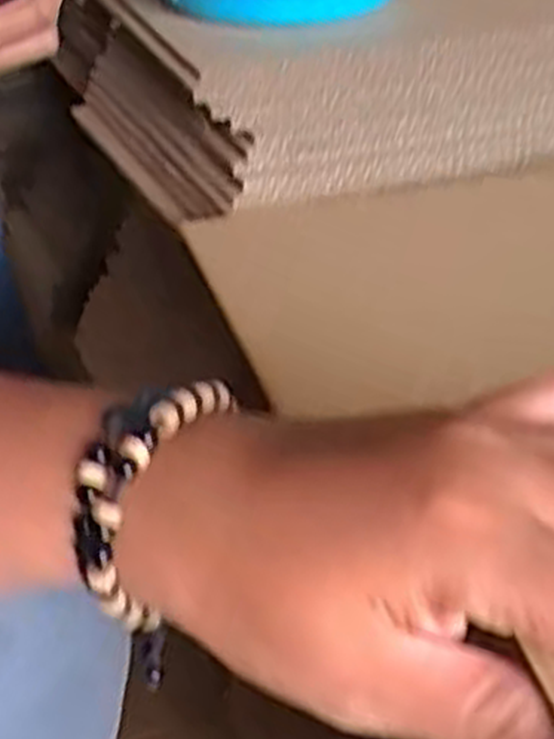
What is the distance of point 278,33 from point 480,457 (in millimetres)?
414

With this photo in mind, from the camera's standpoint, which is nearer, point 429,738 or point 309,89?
point 429,738

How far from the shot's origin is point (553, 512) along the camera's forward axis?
232 millimetres

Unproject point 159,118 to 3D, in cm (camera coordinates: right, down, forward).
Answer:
(-7.0, -15.0, 63.2)

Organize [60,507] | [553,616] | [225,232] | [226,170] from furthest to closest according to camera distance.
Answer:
[225,232], [226,170], [60,507], [553,616]

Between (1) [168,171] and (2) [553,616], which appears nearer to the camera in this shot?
(2) [553,616]

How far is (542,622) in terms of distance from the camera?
223 mm

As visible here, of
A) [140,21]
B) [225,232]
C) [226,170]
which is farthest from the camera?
[225,232]

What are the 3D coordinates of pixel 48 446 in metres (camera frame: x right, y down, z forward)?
(-0.057, 0.019, 0.268)

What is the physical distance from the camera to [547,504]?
9.16 inches

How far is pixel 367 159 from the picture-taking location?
58.5 centimetres

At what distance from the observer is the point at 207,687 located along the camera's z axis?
0.771 metres

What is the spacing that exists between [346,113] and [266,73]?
0.158 ft

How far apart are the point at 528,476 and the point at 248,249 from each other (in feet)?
1.592

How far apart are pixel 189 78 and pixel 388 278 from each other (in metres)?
0.193

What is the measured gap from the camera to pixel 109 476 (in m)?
0.257

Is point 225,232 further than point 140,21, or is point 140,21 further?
point 225,232

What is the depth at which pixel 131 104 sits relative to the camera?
0.664 m

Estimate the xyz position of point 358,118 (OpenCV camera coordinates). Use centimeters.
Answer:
(4.4, -13.5, 57.3)

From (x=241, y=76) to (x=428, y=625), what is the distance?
39.8 centimetres

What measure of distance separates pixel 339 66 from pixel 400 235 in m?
0.115

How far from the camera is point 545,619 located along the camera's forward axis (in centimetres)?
22.2

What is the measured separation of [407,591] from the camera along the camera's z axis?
0.742ft
